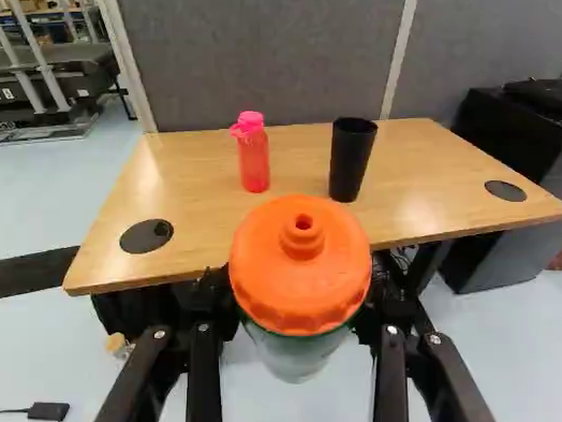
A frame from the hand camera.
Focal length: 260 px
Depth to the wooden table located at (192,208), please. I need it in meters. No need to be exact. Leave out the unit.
0.57
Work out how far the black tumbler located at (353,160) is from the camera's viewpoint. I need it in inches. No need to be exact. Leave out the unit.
20
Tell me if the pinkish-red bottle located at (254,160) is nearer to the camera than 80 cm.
Yep
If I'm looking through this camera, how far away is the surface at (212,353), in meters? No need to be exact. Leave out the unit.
0.11
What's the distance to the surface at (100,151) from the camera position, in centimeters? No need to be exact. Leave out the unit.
233
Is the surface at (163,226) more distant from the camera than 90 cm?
Nope
